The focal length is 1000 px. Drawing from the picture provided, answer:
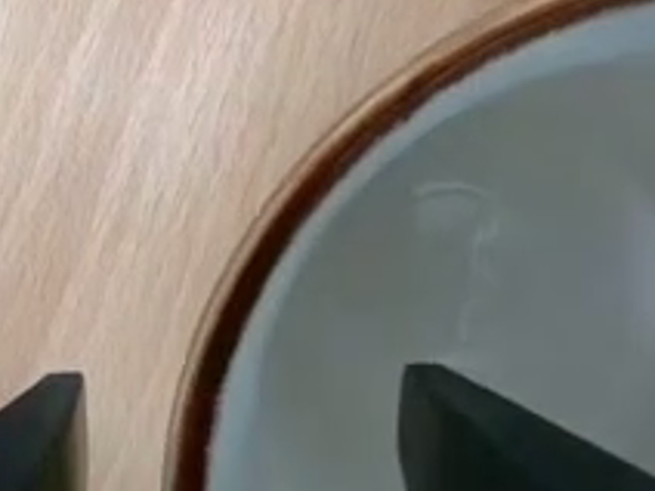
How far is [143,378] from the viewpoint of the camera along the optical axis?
0.19 m

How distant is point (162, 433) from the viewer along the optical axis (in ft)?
0.64

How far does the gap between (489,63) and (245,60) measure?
0.321 feet

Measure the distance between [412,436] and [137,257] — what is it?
0.10 metres

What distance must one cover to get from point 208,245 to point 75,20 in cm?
5.0

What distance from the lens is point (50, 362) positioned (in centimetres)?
19.3

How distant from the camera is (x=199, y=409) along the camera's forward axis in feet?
0.29

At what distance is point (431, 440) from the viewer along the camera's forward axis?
0.10 meters

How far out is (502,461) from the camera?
0.09 meters

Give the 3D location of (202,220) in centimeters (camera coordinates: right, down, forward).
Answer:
(-2.4, -0.5, 19.0)

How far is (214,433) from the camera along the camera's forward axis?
0.09 m

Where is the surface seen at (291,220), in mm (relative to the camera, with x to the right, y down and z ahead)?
(-4, -2, 92)

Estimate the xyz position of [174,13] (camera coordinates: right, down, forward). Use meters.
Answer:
(-0.029, -0.043, 0.185)

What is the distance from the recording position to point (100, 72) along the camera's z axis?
18.5cm

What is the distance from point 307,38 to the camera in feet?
0.61
